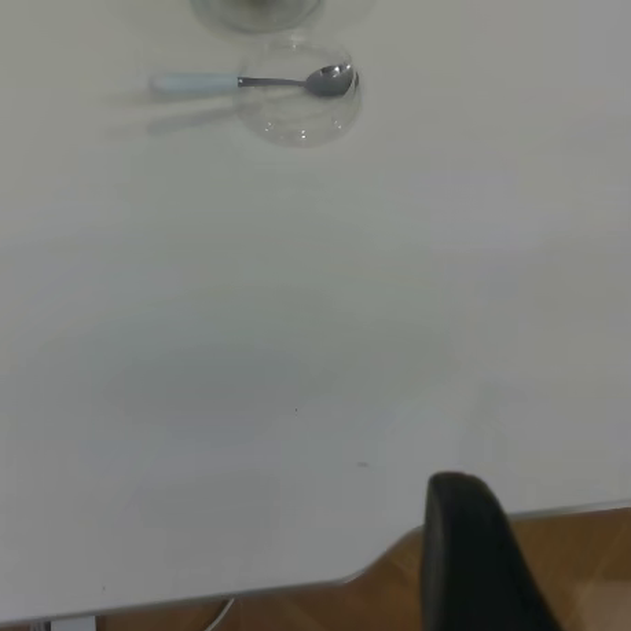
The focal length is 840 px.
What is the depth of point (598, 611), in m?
1.289
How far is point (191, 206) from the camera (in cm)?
54.6
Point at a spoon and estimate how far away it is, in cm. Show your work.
Location: (331, 81)
Edge pixels: (153, 90), (353, 79)
Span in pixels = √((353 - 153)² + (90 - 79)²) = 200 px
Real span ≈ 13.9 cm
Distance = focal length · real span / span in pixels = 840 · 13.9 / 200 = 58.4 cm
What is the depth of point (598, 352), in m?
0.511
